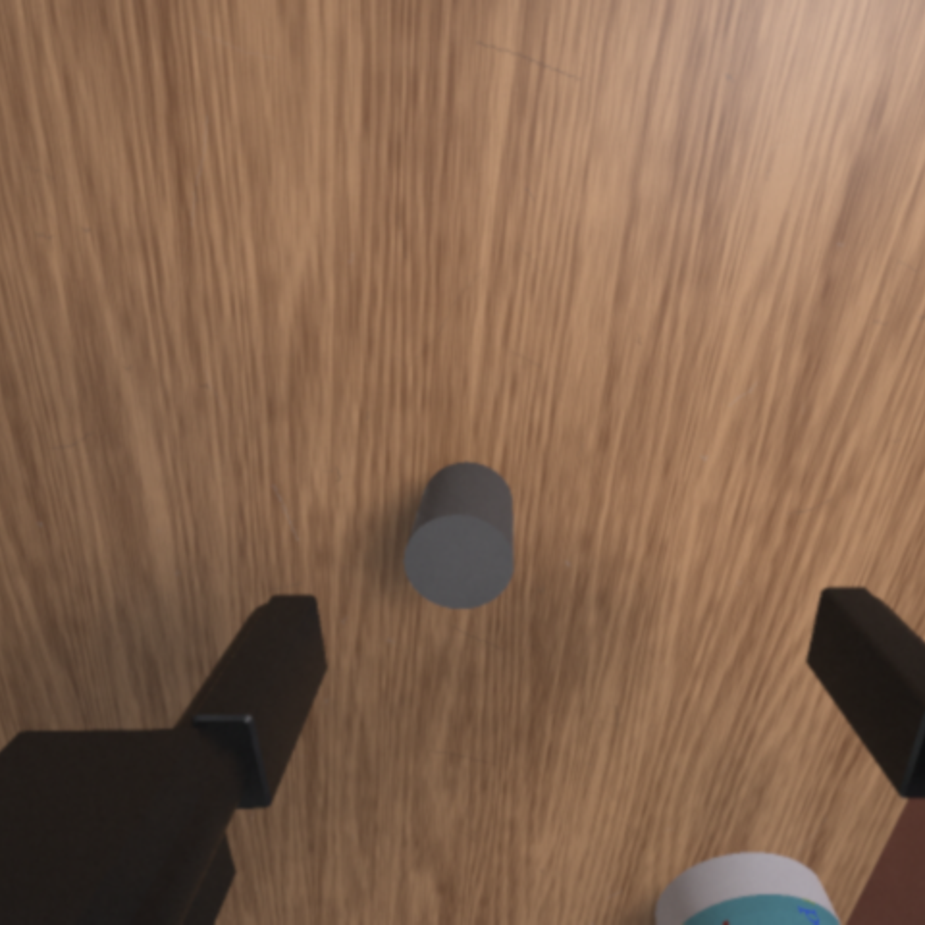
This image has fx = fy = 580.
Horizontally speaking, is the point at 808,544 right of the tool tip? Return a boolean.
true
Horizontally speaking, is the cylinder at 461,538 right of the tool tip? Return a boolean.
false
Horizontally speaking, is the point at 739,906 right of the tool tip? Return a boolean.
true
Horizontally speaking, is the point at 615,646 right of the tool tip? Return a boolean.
true
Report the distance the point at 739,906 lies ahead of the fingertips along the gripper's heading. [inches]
2 in
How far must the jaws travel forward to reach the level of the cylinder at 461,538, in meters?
0.03 m
